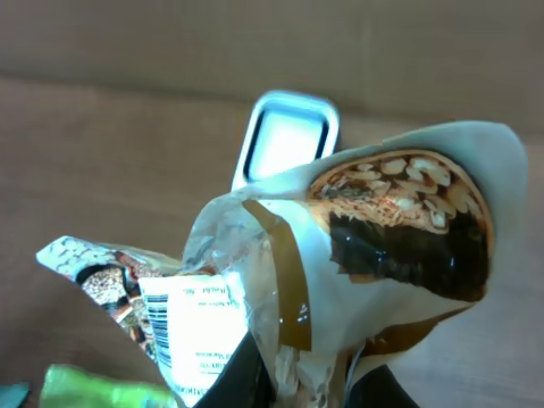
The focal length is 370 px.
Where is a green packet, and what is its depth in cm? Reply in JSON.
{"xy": [74, 390], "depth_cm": 34.6}
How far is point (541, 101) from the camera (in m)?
0.357
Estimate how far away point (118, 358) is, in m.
0.377
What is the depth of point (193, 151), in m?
0.462
